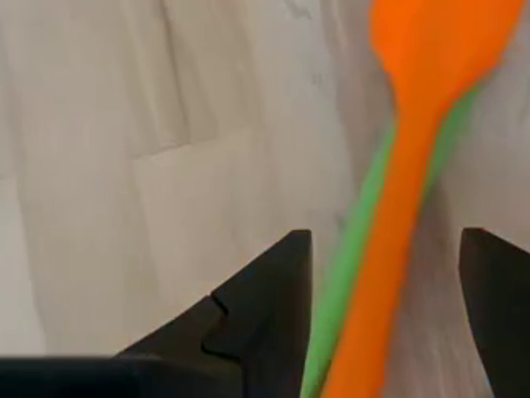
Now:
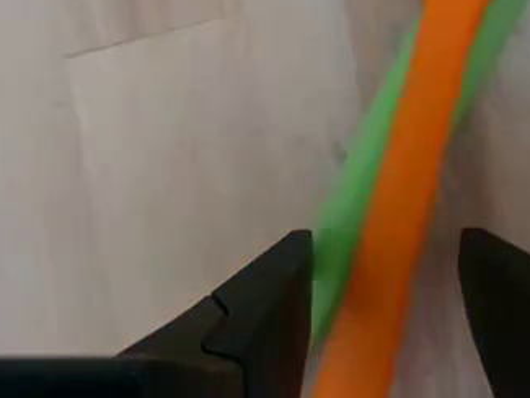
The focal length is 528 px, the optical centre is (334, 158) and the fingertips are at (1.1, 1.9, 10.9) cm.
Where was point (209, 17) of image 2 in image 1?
[242, 127]
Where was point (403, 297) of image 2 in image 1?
[390, 322]
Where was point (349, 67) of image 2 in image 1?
[345, 160]
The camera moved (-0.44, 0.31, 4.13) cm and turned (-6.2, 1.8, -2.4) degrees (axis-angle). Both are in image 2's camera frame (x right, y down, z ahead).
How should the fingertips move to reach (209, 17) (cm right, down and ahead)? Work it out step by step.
In image 1: (242, 127)
Lens distortion: small
Corrected for the turn = (242, 127) rotated by (6.2, -1.8, 2.4) degrees = (226, 64)
Disparity in y = 64 - 17 = 47 px
Pixels from centre = 64 - 158 = -94 px
Depth = (focal length * move down - pixels from centre * move ahead) / disparity = (528 * 0.31 - (-94) * 4.13) / 47 = (163.68 - (-388.22)) / 47 = 551.9 / 47 = 11.7 cm
Right of the camera = (x - centre x) * depth / focal length = (209 - 334) * 11.7 / 528 = -2.8 cm
Down from the camera = (y - centre y) * depth / focal length = (17 - 158) * 11.7 / 528 = -3.1 cm
Offset = (right, down, depth) - fingertips = (-2.8, -3.1, 11.7) - (1.1, 1.9, 10.9) = (-3.9, -5.0, 0.8) cm
Between the fingers? no
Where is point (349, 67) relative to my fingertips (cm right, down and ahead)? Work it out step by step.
In image 1: (345, 160)
Lens distortion: small
Corrected for the turn = (345, 160) rotated by (6.2, -1.8, 2.4) degrees = (330, 103)
Disparity in y = 103 - 67 = 36 px
Pixels from centre = 103 - 158 = -55 px
Depth = (focal length * move down - pixels from centre * move ahead) / disparity = (528 * 0.31 - (-55) * 4.13) / 36 = (163.68 - (-227.15)) / 36 = 390.83 / 36 = 10.9 cm
Right of the camera = (x - centre x) * depth / focal length = (349 - 334) * 10.9 / 528 = 0.3 cm
Down from the camera = (y - centre y) * depth / focal length = (67 - 158) * 10.9 / 528 = -1.9 cm
Offset = (right, down, depth) - fingertips = (0.3, -1.9, 10.9) - (1.1, 1.9, 10.9) = (-0.8, -3.8, 0.0) cm
Between the fingers? no
